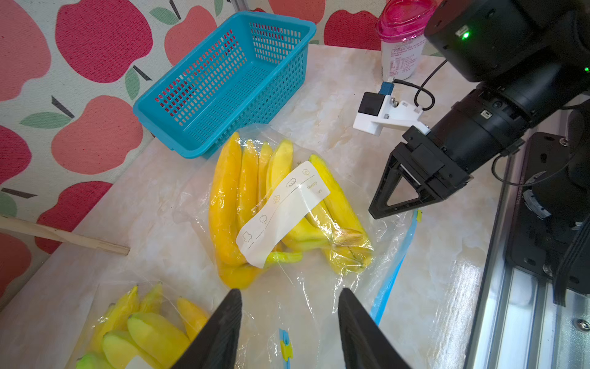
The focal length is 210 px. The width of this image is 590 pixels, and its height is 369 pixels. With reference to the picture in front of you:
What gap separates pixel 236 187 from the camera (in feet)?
0.943

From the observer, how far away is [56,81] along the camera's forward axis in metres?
0.406

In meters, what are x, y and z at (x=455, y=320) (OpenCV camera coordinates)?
(0.193, 0.153, 0.242)

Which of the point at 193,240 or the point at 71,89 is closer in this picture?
the point at 193,240

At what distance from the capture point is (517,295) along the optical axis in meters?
0.239

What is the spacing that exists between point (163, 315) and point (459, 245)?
41.4 centimetres

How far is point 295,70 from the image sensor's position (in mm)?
438

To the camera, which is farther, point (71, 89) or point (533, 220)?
point (71, 89)

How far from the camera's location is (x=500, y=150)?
0.175 m

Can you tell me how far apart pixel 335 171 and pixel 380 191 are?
5.10 inches

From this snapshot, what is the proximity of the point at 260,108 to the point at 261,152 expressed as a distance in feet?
0.470

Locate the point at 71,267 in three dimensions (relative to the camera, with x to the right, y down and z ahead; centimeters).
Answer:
(-44.7, 16.4, 42.0)

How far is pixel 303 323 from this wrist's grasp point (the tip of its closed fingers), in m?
0.224

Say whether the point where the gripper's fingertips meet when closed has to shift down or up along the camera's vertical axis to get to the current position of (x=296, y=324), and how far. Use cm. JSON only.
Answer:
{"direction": "down", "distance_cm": 13.1}

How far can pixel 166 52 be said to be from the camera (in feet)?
1.781

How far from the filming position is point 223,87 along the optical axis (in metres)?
0.554

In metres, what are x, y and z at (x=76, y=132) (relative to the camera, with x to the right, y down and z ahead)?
(-0.469, -0.100, 0.451)

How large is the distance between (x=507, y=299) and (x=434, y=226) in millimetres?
99

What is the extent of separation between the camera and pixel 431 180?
0.195m

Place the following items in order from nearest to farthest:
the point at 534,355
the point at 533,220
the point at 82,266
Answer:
the point at 534,355
the point at 533,220
the point at 82,266

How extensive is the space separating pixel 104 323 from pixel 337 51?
65.0 cm

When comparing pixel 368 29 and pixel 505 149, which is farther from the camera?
pixel 368 29

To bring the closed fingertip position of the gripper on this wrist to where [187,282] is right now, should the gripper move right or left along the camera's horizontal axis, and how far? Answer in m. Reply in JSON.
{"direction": "left", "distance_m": 0.173}

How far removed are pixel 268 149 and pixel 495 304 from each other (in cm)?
33.0

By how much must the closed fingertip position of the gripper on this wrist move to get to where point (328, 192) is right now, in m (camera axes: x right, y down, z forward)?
(0.044, -0.038, 0.151)

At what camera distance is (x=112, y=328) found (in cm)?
26.1

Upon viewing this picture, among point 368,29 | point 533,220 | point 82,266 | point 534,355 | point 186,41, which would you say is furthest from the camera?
point 186,41
